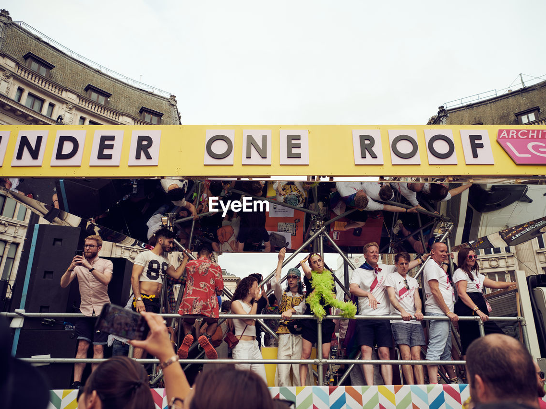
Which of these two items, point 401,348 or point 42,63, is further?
point 42,63

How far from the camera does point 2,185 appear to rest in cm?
478

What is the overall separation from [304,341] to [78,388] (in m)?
2.99

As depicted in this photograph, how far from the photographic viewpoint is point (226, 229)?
6.54 m

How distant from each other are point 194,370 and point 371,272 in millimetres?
3050

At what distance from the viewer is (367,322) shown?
5.07 meters

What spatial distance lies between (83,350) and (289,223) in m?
3.66

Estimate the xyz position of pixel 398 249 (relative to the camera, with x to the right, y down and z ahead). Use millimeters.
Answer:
(2513, 895, 7058)

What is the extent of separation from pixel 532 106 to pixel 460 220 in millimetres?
30162

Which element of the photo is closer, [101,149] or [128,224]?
[101,149]

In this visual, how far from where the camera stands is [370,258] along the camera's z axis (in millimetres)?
5458

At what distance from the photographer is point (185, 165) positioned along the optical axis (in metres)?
4.50

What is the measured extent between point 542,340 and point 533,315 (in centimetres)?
30

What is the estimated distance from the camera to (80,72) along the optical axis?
106 feet

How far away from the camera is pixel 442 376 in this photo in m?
5.37

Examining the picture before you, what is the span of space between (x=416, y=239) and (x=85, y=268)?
5.79 metres

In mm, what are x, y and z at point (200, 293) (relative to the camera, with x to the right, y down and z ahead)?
(-970, 1201, 4841)

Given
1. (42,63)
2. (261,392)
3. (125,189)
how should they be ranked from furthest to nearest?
1. (42,63)
2. (125,189)
3. (261,392)

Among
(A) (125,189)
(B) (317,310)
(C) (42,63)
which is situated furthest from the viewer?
(C) (42,63)

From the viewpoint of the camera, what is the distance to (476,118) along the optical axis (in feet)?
101

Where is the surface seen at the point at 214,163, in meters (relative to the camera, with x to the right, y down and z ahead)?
(-0.73, -0.51, 4.48)

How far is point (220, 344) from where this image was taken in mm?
5825
